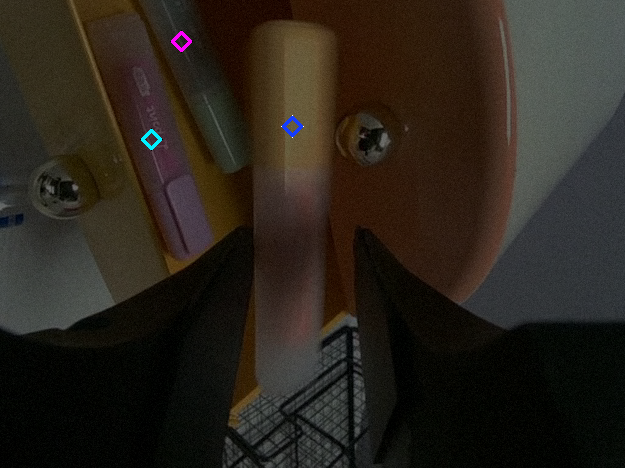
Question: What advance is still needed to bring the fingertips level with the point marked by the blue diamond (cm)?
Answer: 1.6 centimetres

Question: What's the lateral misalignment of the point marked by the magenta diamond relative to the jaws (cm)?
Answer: 5.6 centimetres to the left

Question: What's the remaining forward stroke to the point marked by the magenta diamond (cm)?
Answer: 9.8 centimetres

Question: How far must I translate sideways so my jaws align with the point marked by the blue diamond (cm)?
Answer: 0.2 centimetres to the left

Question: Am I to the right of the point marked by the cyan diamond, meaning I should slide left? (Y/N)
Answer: Y

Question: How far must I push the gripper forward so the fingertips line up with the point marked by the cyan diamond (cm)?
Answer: 6.4 centimetres

